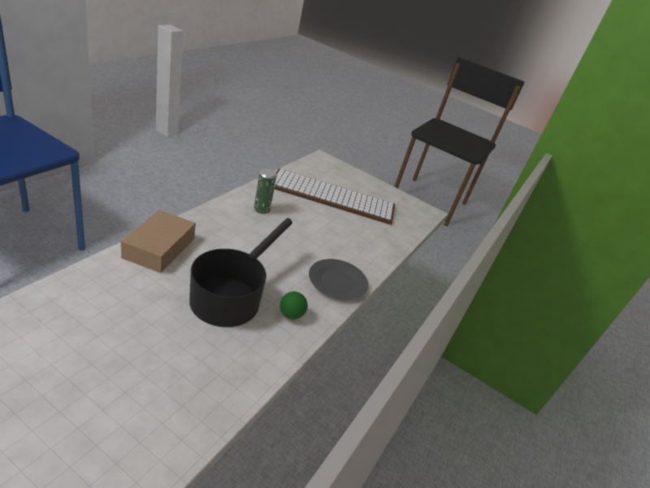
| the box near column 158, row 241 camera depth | 3.9 ft |
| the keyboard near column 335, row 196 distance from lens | 5.4 ft |
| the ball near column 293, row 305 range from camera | 3.6 ft |
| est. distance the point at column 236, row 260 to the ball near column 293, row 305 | 0.6 ft |
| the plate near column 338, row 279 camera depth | 4.3 ft |
